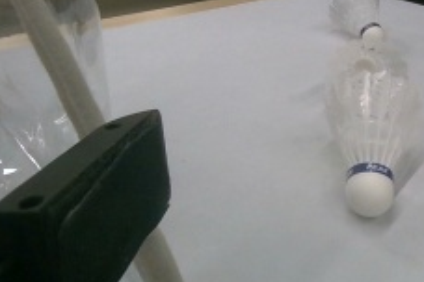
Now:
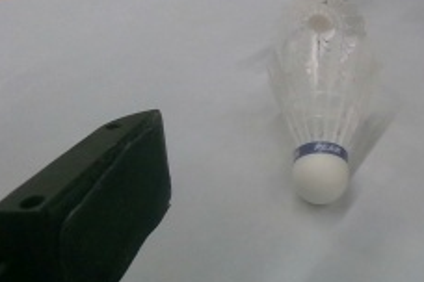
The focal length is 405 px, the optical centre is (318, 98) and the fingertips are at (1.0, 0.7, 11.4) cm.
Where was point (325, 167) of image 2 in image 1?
[374, 184]
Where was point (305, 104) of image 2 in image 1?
[358, 131]
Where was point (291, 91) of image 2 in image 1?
[346, 120]
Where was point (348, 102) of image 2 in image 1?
[395, 132]
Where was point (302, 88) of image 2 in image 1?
[356, 117]
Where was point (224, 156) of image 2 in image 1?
[283, 174]
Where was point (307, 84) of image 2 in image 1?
[360, 114]
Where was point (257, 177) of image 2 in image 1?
[313, 192]
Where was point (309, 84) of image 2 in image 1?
[362, 114]
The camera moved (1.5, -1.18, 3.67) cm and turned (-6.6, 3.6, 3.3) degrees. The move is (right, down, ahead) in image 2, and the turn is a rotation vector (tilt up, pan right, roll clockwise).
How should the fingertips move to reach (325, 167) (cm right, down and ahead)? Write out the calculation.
Same point in image 1: (374, 184)
Lens distortion: small
Corrected for the turn = (374, 184) rotated by (6.6, -3.6, -3.3) degrees = (351, 133)
Disparity in y = 133 - 167 = -34 px
Pixels from centre = 133 - 98 = 35 px
Depth = (focal length * move down - pixels from centre * move ahead) / disparity = (405 * (-1.18) - 35 * 3.67) / (-34) = (-477.9 - 128.45) / (-34) = -606.35 / (-34) = 17.8 cm
Right of the camera = (x - centre x) * depth / focal length = (325 - 318) * 17.8 / 405 = 0.3 cm
Down from the camera = (y - centre y) * depth / focal length = (167 - 98) * 17.8 / 405 = 3.0 cm
Offset = (right, down, depth) - fingertips = (0.3, 3.0, 17.8) - (1.0, 0.7, 11.4) = (-0.7, 2.3, 6.4) cm
Would the fingertips close on that exact spot? no
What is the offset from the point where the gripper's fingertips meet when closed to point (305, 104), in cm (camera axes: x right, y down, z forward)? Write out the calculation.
Same point in image 1: (358, 131)
Lens distortion: small
Corrected for the turn = (358, 131) rotated by (6.6, -3.6, -3.3) degrees = (333, 83)
Disparity in x = 333 - 305 = 28 px
Pixels from centre = 333 - 318 = 15 px
Depth = (focal length * move right - pixels from centre * move ahead) / disparity = (405 * 1.5 - 15 * 3.67) / 28 = (607.5 - 55.05) / 28 = 552.45 / 28 = 19.7 cm
Right of the camera = (x - centre x) * depth / focal length = (305 - 318) * 19.7 / 405 = -0.6 cm
Down from the camera = (y - centre y) * depth / focal length = (104 - 98) * 19.7 / 405 = 0.3 cm
Offset = (right, down, depth) - fingertips = (-0.6, 0.3, 19.7) - (1.0, 0.7, 11.4) = (-1.6, -0.4, 8.3) cm
Would the fingertips close on that exact spot? no
